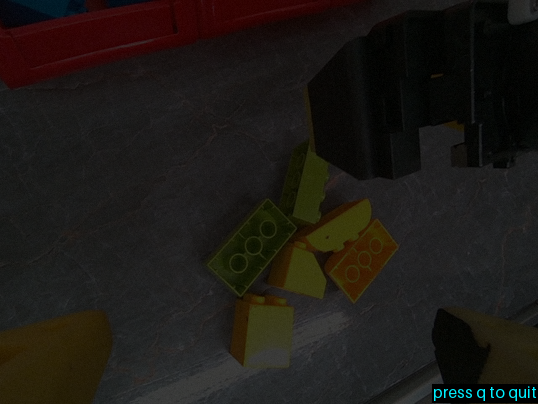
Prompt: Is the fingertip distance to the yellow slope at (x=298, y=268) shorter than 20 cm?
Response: yes

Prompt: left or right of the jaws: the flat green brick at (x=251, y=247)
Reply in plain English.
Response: Going by the photo, left.

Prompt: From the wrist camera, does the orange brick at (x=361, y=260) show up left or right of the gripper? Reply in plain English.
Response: Should be right.

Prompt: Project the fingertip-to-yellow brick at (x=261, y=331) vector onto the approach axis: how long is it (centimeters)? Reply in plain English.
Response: 8.5 cm.

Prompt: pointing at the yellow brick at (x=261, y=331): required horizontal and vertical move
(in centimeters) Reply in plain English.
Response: Translate 0.4 cm left and 9.4 cm down.

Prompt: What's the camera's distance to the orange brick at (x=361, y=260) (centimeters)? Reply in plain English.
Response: That's 26.6 cm.

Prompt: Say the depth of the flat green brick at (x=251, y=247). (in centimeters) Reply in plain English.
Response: Maybe 23.6 cm.

